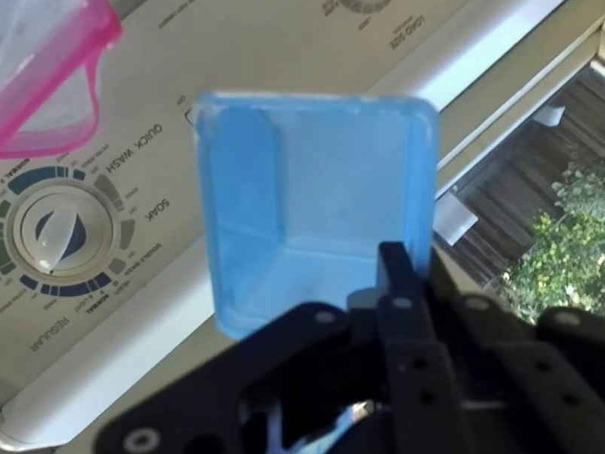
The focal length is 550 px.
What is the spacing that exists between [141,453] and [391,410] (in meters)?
0.04

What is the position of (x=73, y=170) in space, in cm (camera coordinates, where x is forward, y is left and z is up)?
(37.5, 15.6, 3.9)

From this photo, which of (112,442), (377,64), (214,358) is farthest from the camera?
(377,64)

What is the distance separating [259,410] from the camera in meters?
0.10

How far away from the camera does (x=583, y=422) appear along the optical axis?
0.08 m

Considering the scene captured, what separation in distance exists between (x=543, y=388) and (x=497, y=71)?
60.1cm

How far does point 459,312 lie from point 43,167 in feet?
1.09

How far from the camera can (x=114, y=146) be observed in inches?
14.92

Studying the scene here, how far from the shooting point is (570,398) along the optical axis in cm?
8.8

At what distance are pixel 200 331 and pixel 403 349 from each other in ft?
1.12

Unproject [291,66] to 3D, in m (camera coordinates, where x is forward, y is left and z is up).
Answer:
(0.398, 0.008, 0.117)

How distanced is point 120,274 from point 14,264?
0.07 metres

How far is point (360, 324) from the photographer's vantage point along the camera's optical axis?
0.414 feet

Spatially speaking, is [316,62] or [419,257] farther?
[316,62]

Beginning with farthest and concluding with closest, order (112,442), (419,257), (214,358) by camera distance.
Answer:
(419,257) → (214,358) → (112,442)

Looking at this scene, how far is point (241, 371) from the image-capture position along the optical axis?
0.10 m

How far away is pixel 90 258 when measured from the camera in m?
0.38

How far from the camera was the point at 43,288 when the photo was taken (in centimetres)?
38.0

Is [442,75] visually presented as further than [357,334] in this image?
Yes

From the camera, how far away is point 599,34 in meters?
0.66

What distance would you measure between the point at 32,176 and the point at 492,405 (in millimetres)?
354

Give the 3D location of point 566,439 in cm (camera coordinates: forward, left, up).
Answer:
(7.8, -3.7, -3.0)

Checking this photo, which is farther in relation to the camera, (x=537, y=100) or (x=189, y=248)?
(x=537, y=100)
